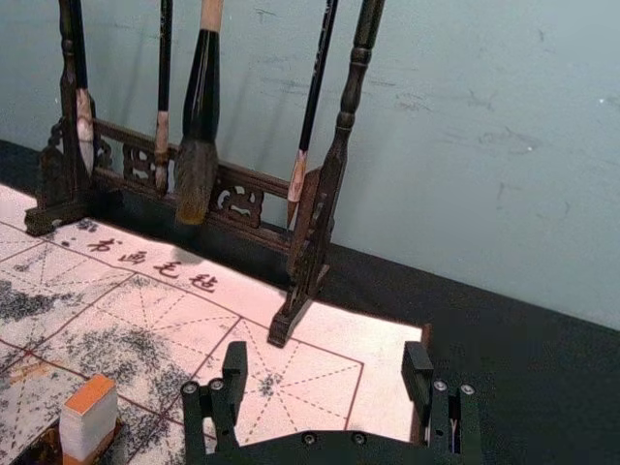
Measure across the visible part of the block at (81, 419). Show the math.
Actual size ≈ 2.6 cm
Edges: (59, 419), (116, 419)
Size in pixels = 116 - 59 = 57 px
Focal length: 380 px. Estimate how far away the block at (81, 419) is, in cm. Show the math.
Distance = focal length × actual size / size in pixels = 380 × 2.6 / 57 = 17.3 cm
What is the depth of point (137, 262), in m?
0.338
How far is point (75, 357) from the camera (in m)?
0.242
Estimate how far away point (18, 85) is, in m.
0.490
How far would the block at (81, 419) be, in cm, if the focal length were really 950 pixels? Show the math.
Distance = focal length × actual size / size in pixels = 950 × 2.6 / 57 = 43.3 cm
